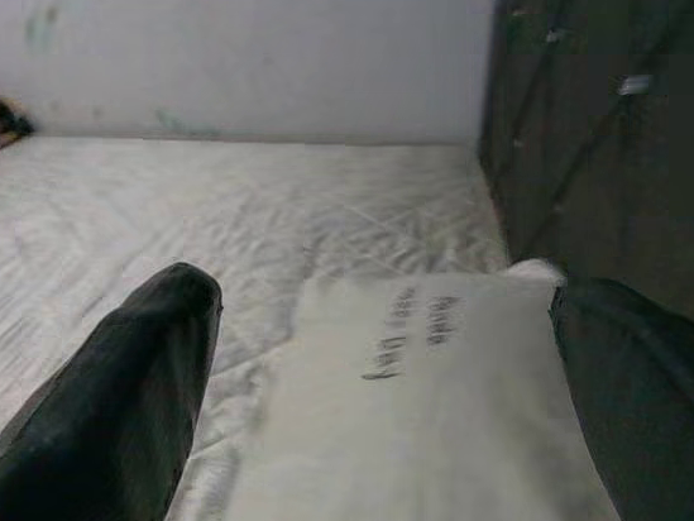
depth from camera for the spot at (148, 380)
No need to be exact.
7 cm

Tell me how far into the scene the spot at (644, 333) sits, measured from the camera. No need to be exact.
8 cm

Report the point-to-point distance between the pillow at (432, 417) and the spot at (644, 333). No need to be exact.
32 cm

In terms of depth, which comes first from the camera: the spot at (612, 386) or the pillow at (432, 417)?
the spot at (612, 386)

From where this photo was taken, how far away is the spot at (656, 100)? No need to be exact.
40 cm

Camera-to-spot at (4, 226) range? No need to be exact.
99 cm

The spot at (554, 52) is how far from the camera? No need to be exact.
67 cm

